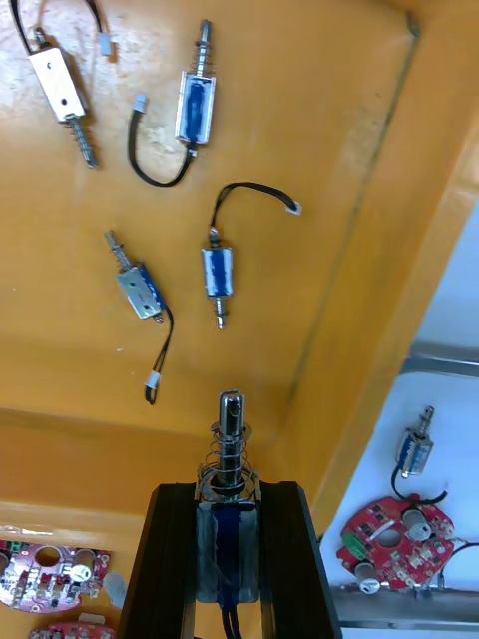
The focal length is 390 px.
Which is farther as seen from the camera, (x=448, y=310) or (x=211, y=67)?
(x=448, y=310)

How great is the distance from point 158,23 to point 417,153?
0.446ft

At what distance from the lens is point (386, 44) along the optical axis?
0.633ft

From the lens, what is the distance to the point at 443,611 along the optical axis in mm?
343

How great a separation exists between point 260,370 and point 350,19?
19.8 cm

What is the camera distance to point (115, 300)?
23.2cm

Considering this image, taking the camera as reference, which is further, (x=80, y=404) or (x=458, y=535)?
(x=458, y=535)

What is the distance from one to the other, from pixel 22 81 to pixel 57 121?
0.028m

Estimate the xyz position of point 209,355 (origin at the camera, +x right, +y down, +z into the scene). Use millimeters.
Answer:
(-13, 29, 251)

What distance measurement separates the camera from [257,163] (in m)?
0.209

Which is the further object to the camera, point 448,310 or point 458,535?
point 458,535

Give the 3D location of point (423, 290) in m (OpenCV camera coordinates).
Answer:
(0.086, -0.009, 0.173)

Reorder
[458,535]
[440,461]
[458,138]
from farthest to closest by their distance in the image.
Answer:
[458,535] → [440,461] → [458,138]

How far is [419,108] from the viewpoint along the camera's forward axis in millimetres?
183

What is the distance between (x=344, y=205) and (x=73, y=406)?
0.694 feet

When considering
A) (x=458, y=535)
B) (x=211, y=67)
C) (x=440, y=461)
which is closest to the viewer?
(x=211, y=67)

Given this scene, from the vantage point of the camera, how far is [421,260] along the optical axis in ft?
0.549

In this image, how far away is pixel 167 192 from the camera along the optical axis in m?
0.211

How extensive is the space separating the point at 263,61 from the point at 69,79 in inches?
3.66

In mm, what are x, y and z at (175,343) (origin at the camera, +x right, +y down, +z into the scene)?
(-34, 21, 246)

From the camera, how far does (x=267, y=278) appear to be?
0.234 meters

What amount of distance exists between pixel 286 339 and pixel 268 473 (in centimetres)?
9.3

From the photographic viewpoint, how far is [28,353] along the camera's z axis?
0.241 metres
